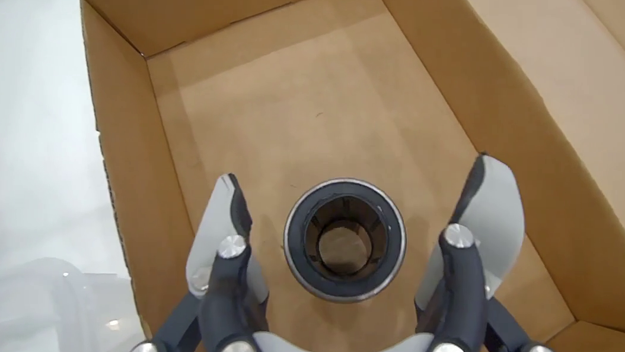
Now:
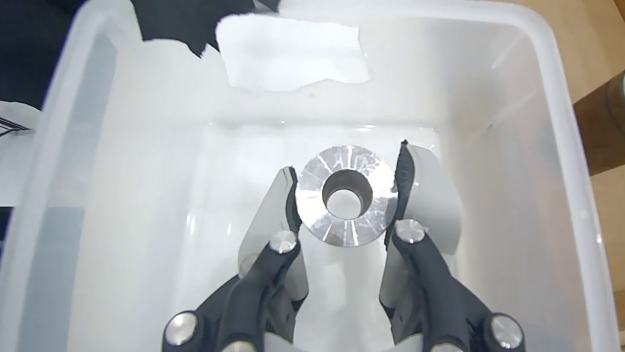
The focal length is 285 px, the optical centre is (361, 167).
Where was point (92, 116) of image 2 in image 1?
out of view
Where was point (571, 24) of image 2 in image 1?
[335, 76]
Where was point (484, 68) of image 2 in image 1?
[101, 283]
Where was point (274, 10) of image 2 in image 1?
out of view
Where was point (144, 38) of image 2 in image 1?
out of view
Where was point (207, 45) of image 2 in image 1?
out of view
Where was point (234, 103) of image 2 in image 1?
out of view
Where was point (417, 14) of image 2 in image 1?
out of view
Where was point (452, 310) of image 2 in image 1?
on the gripper
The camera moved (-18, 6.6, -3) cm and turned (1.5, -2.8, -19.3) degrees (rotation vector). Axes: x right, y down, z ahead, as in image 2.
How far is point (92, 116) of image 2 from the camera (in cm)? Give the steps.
Same point in image 1: out of view, so can't triangulate
Depth by eye ≈ 10.9 cm
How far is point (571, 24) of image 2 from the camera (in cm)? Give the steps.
Same point in image 1: (335, 76)
Lens distortion: too large to triangulate
Depth by eye ≈ 24.9 cm
